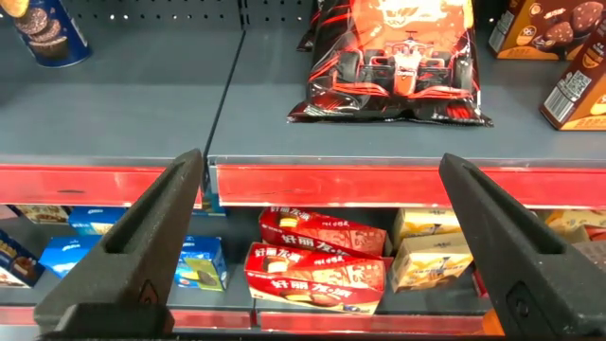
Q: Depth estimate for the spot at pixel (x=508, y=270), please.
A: ~0.082m.
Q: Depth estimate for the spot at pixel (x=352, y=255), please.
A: ~0.537m.
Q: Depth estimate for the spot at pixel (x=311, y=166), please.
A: ~0.298m.
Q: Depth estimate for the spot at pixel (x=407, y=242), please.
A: ~0.545m.
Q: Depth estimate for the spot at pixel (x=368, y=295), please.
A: ~0.529m.
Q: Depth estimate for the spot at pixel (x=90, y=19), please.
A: ~0.474m.
